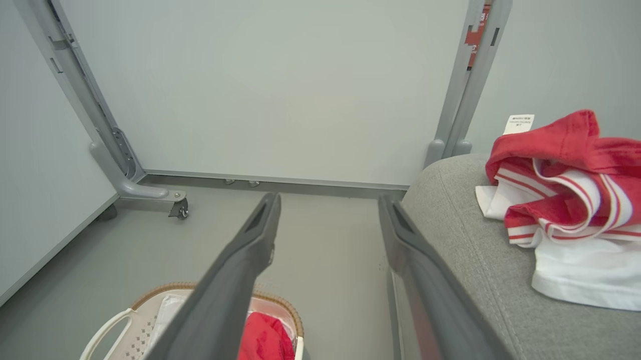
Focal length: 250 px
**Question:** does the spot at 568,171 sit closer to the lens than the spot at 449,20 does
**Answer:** yep

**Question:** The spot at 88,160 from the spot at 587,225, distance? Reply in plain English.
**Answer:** The distance is about 1.030 m.

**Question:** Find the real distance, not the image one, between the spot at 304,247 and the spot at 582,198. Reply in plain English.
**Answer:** They're about 0.596 m apart.

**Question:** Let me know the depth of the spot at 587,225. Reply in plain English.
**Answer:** The depth is 0.199 m.

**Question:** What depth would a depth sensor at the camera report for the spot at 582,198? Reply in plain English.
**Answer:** Maybe 0.188 m.

